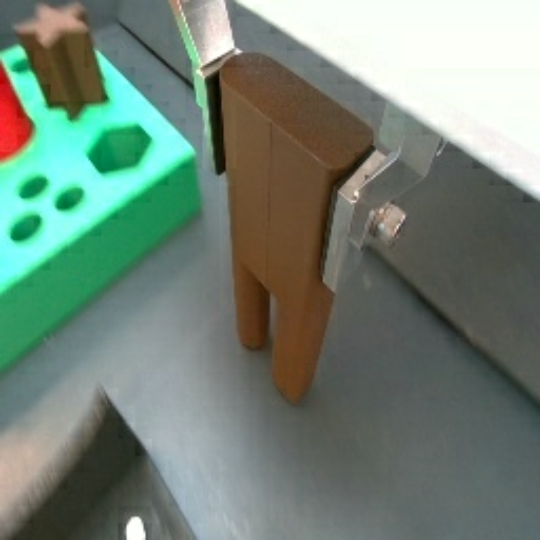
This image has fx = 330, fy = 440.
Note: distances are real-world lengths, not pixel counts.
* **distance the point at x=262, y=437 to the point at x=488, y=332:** 6.8 inches
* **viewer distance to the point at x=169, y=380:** 9.1 inches
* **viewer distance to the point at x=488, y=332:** 9.3 inches
